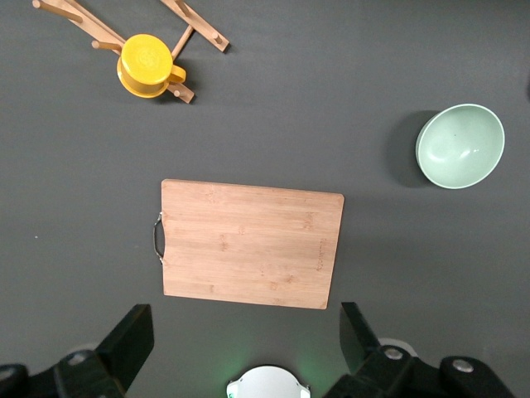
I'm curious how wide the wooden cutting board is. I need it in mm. 325
